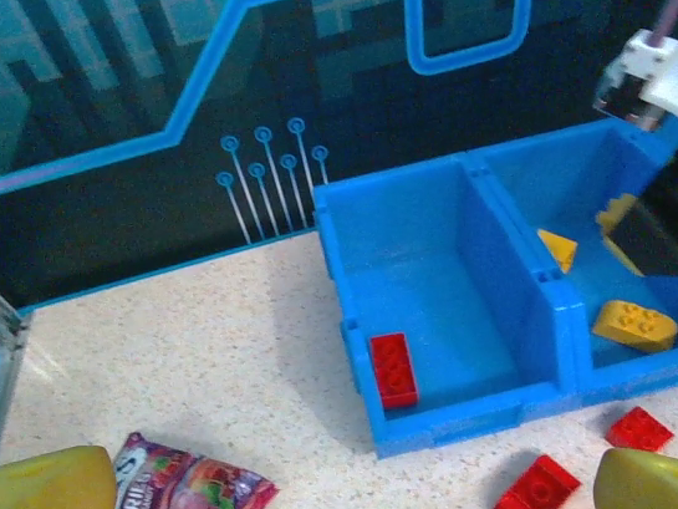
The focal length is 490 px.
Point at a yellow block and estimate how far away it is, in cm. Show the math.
Pixel: (645, 329)
Edges: (630, 345), (643, 307)
Size in pixels = √((643 − 630)² + (345 − 307)²) = 40 px
Actual size ≈ 3.6 cm
Depth = focal length × actual size / size in pixels = 490 × 3.6 / 40 = 44.1 cm
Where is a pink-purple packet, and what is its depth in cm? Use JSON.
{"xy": [183, 502], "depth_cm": 35.0}
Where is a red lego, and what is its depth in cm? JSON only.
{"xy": [531, 502], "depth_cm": 33.8}
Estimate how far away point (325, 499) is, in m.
0.38
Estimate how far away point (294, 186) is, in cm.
57.2
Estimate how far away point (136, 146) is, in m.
0.49
